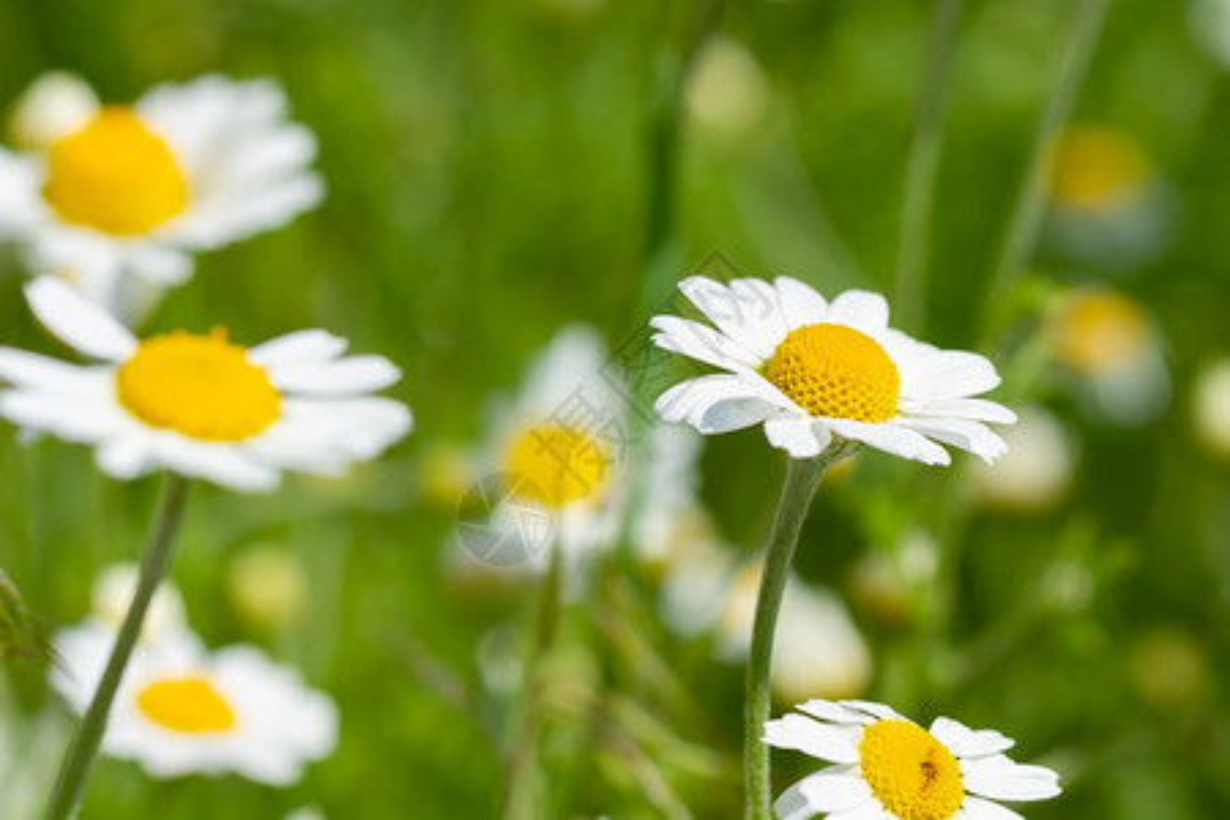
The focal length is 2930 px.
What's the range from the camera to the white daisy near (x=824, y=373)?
7.5 in
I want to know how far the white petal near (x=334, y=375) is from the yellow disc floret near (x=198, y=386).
0.4 in
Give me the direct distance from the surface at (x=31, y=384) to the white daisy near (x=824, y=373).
2.1 in
